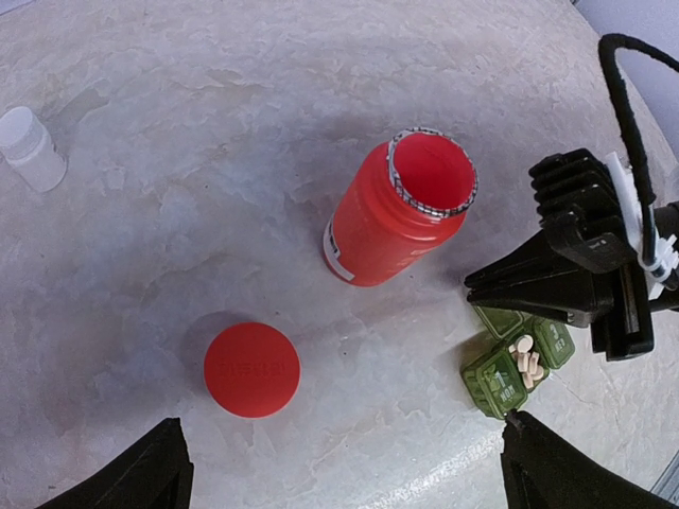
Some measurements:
From the fingertips, the distance to the small white bottle seen at x=27, y=145 comes to 22cm.
From the fingertips, the distance to the red plastic bottle seen at x=411, y=191 comes to 10cm.
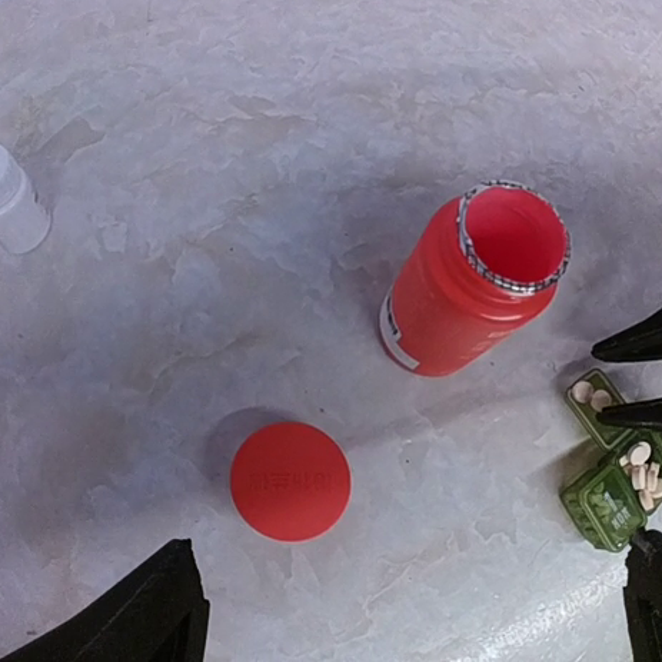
From the fingertips, the distance to the red plastic bottle seen at x=481, y=275 comes to 9cm.
From the fingertips, the distance to the small white bottle seen at x=0, y=196 comes to 23cm.
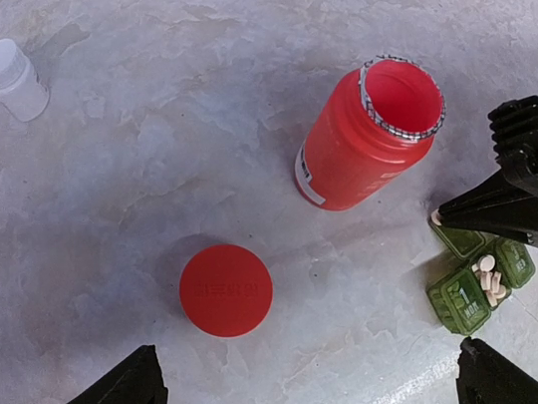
From the fingertips, the distance to the small white bottle seen at x=11, y=76 comes to 22cm.
From the fingertips, the distance to the red plastic bottle seen at x=379, y=122 comes to 9cm.
